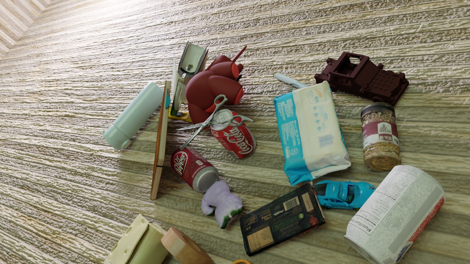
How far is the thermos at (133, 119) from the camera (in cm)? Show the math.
Opposite edges: (161, 88), (110, 145)
True size across the view: about 21.3 cm
Apparent size = sqrt((161 - 110)^2 + (145 - 88)^2) = 76 px
Focal length: about 340 px
Depth = focal length * true size / apparent size = 340 * 21.3 / 76 = 95.3 cm
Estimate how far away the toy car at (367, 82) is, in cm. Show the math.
Opposite edges: (325, 67), (406, 88)
True size across the view: about 16.3 cm
Apparent size = sqrt((406 - 325)^2 + (88 - 67)^2) = 84 px
Depth = focal length * true size / apparent size = 340 * 16.3 / 84 = 66.0 cm
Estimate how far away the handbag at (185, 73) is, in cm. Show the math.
Opposite edges: (206, 48), (171, 115)
True size across the view: about 18.9 cm
Apparent size = sqrt((206 - 171)^2 + (115 - 48)^2) = 76 px
Depth = focal length * true size / apparent size = 340 * 18.9 / 76 = 84.6 cm
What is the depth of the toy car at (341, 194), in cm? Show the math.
Opposite edges: (313, 186), (375, 189)
True size across the view: about 10.1 cm
Apparent size = sqrt((375 - 313)^2 + (189 - 186)^2) = 62 px
Depth = focal length * true size / apparent size = 340 * 10.1 / 62 = 55.4 cm
